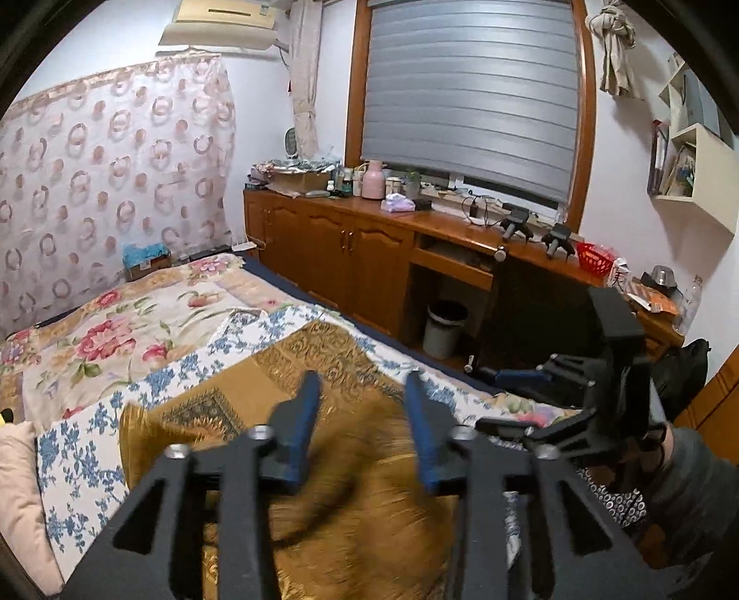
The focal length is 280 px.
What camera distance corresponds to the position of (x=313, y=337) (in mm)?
379

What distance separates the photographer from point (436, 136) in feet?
4.499

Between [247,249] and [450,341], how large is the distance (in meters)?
1.543

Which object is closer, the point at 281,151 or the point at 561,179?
the point at 561,179

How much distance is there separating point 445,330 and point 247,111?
2006 mm

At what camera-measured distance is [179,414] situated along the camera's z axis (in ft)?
0.832

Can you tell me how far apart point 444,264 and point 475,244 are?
0.167m

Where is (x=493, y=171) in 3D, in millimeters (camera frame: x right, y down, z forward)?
(691, -744, 1271)

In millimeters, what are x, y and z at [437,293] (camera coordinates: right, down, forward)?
(420, -103, 1583)

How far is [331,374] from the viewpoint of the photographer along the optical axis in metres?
0.331

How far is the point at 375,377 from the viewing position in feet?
1.076

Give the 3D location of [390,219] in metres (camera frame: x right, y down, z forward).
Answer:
(0.122, -0.420, 1.260)

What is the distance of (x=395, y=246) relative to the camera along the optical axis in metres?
1.293

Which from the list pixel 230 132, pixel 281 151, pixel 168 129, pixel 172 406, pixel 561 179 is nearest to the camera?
pixel 172 406

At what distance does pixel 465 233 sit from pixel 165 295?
1297 mm

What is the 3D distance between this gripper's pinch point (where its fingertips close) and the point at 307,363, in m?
0.229

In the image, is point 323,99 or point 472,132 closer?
point 472,132

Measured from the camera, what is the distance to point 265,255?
2.011 m

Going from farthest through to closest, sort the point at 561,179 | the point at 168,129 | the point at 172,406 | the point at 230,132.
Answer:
the point at 230,132 → the point at 168,129 → the point at 561,179 → the point at 172,406

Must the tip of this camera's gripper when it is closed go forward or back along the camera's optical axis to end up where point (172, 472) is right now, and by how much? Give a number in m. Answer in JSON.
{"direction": "back", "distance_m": 0.079}

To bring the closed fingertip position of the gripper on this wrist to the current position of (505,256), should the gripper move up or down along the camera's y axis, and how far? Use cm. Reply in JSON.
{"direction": "up", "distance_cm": 17.6}

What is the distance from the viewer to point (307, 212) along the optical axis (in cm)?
156.3

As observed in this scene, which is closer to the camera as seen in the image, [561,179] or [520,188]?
[561,179]

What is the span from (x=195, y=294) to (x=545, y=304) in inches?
47.91

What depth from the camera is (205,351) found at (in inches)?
14.31

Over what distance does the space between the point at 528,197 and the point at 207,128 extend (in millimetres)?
2009

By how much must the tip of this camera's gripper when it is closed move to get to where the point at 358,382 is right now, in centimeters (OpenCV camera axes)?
(-0.5, 4.6, 19.0)
